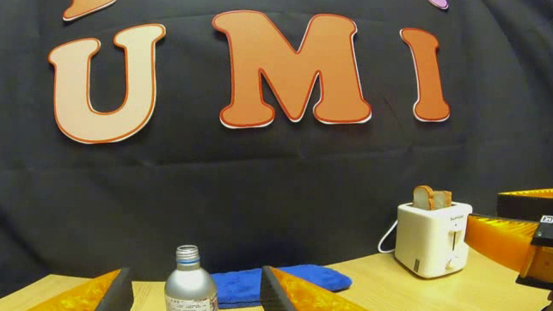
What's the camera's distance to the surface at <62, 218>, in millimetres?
429 mm.
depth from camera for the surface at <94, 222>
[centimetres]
45.2 cm.
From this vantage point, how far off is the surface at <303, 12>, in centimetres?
56.5 cm.
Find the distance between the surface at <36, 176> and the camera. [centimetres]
40.8 cm.
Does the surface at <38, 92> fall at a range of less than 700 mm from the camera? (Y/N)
Y.
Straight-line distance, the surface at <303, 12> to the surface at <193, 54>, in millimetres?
287 mm.
